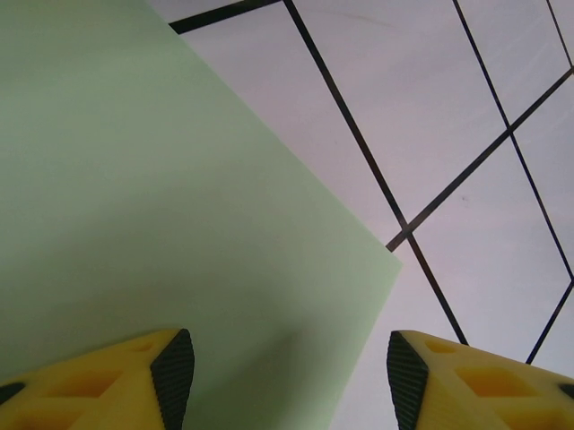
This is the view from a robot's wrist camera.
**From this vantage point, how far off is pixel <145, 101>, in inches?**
about 3.9 inches

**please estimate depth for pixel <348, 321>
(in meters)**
about 0.125 meters

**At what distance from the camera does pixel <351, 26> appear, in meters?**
about 0.139 meters

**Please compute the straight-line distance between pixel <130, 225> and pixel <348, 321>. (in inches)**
about 3.1 inches

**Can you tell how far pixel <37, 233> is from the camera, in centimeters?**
about 8.3 centimeters

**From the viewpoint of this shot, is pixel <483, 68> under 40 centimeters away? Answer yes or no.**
yes

